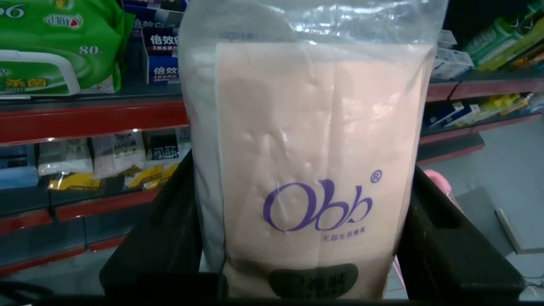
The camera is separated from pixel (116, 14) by 24.8 centimeters.
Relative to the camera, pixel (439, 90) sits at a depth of 61.7 centimeters.
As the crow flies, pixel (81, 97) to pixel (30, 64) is 7.3 centimeters.
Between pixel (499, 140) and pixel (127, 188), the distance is 253.7 centimeters.
